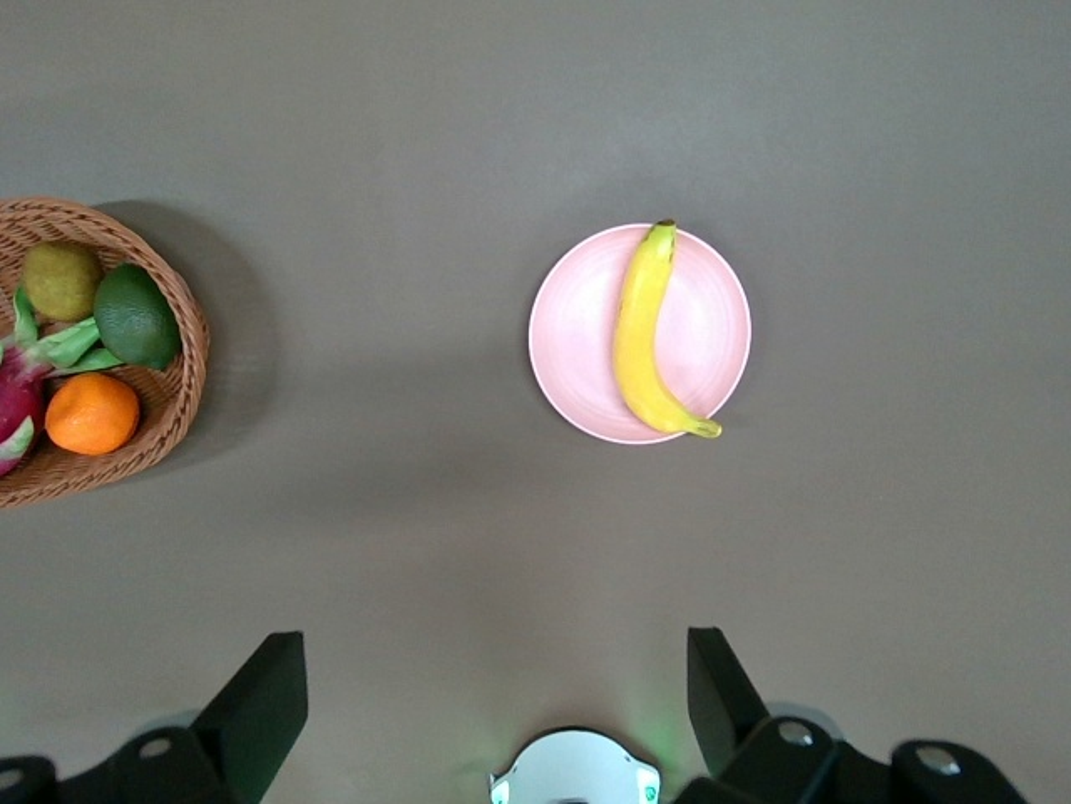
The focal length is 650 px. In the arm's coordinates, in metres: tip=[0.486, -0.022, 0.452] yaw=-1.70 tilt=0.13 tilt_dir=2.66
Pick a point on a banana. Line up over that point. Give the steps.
Banana: at (645, 392)
Going straight down, the gripper lands at: (544, 357)
Gap right in the picture: about 0.090 m
Gap up in the picture: about -0.030 m
Picture right, in the arm's axes = (cos(yaw), sin(yaw)) = (cos(-1.70), sin(-1.70)) = (-0.129, -0.992)
Picture up, in the arm's axes = (-sin(yaw), cos(yaw)) = (0.992, -0.129)
Move = gap right * picture right + gap up * picture up = 0.090 * (-0.129, -0.992) + (-0.030) * (0.992, -0.129) = (-0.041, -0.085) m
New position = tip + move = (0.486, -0.022) + (-0.041, -0.085) = (0.445, -0.107) m
Distance to move = sqrt((-0.041)^2 + (-0.085)^2) = 0.094 m
Lined up to begin with (within 0.02 m)? 0.094 >= 0.02, so no
